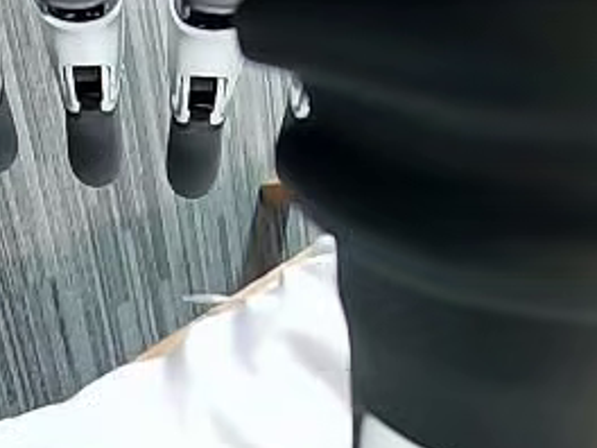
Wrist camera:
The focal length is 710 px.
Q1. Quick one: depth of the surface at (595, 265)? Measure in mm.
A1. about 53 mm

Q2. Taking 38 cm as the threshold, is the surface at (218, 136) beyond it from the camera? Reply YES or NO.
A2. NO

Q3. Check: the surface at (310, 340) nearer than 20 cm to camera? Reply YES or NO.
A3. NO

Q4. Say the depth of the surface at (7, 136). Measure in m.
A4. about 0.181 m

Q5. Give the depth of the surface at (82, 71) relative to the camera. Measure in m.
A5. about 0.165 m

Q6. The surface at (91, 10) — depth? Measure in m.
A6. about 0.144 m

